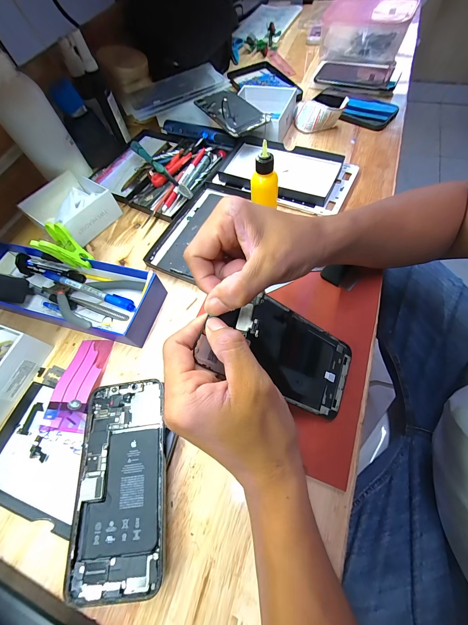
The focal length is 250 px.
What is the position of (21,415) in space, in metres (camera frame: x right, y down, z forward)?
(-0.231, 0.112, 0.269)

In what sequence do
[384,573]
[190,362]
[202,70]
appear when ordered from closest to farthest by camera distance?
[190,362]
[384,573]
[202,70]

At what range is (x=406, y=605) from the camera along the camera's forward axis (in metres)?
0.262

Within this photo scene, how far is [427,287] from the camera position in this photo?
0.448m

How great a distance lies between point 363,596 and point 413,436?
214 mm

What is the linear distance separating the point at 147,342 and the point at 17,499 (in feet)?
0.607

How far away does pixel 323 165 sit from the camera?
0.401 meters

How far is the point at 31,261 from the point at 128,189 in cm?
19.1

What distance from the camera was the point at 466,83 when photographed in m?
1.241

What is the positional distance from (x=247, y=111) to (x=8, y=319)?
0.475 metres

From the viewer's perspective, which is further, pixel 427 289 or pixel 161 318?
pixel 427 289

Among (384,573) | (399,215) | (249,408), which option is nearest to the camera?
(249,408)

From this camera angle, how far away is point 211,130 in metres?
0.427

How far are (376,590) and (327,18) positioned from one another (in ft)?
2.882

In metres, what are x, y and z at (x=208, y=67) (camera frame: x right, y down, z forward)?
(-0.045, -0.441, 0.446)

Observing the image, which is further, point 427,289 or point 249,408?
point 427,289

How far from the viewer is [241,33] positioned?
0.592 meters

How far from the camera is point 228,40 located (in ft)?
1.757

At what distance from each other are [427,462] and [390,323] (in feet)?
0.766

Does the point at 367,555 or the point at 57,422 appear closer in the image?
the point at 57,422

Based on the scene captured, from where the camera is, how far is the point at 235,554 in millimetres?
207

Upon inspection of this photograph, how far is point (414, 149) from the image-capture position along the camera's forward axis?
1.313 meters

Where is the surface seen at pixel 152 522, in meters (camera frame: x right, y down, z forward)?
(-0.067, 0.172, 0.202)
